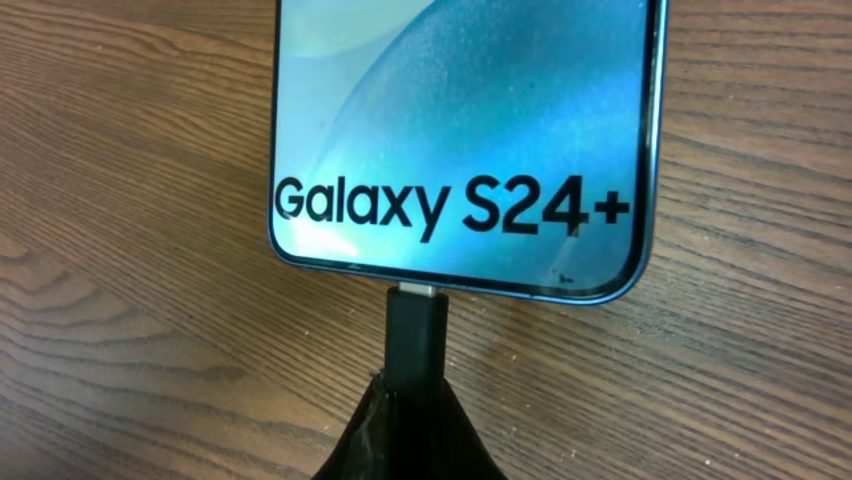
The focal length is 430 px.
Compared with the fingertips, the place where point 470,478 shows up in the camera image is lower.
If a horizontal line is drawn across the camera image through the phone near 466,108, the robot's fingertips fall below it.
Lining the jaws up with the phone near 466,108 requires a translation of 1 cm to the right and 6 cm up.
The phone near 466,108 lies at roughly 7 cm from the camera.
